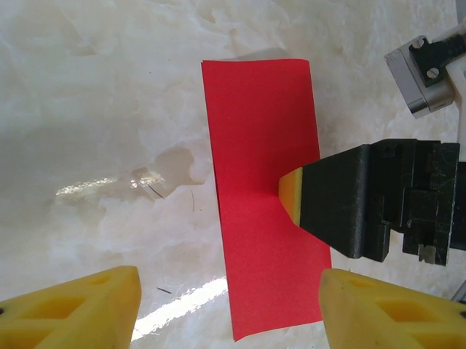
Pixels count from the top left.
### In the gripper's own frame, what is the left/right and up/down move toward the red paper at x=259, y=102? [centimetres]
2 to the right, 3 up

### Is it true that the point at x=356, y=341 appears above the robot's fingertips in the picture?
no

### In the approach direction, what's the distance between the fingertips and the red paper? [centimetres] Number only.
15

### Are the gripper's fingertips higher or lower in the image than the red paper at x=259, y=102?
lower

